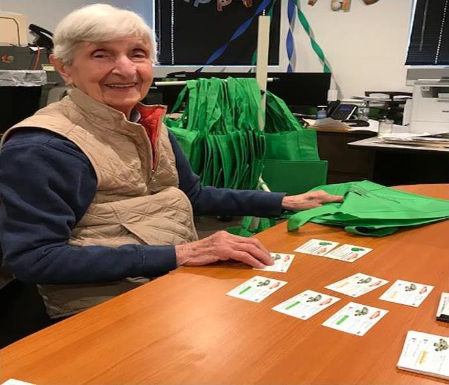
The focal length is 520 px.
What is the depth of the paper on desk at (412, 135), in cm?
305.3
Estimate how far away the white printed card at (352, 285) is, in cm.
101.0
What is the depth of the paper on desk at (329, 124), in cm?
343.0
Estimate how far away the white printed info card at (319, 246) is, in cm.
121.6
